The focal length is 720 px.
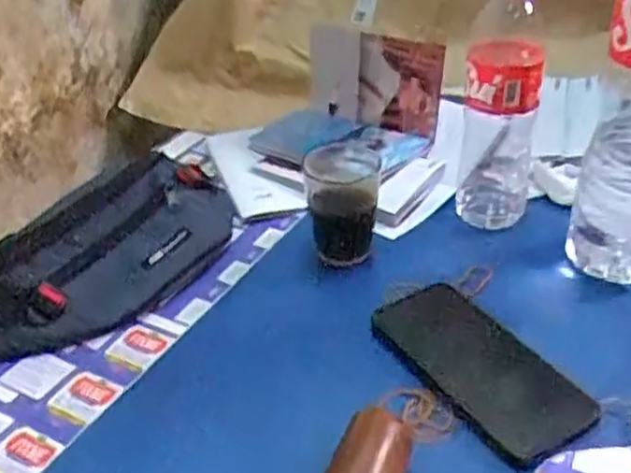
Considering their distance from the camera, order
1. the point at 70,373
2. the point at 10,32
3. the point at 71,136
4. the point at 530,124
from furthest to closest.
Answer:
the point at 71,136 → the point at 10,32 → the point at 530,124 → the point at 70,373

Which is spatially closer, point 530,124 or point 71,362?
point 71,362

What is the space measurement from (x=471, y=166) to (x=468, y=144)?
2.9 centimetres

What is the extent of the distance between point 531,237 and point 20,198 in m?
0.55

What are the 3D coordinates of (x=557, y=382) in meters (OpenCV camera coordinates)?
(0.166, 0.100, 0.489)

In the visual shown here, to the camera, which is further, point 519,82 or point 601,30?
point 601,30

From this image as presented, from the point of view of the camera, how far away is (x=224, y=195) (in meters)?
0.71

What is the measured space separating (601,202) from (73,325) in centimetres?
43.3

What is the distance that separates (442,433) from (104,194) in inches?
13.87

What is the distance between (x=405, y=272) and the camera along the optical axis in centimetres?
60.8

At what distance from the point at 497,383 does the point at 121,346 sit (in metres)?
0.28

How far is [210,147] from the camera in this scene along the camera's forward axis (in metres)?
0.81

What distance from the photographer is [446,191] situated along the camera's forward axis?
0.70 meters

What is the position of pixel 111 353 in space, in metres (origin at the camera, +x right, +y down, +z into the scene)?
(-0.156, 0.090, 0.553)

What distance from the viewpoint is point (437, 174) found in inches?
28.26

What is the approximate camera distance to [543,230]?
0.66 metres

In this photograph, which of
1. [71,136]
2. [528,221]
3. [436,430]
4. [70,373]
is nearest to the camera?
[436,430]

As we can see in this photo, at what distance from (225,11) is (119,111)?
180 millimetres

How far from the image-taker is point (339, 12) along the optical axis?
0.93 meters

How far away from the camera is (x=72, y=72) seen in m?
0.82

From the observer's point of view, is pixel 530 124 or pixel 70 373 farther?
pixel 530 124

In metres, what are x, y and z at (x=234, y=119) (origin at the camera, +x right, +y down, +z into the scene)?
(-0.099, -0.143, 0.872)

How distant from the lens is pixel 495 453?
45.1cm
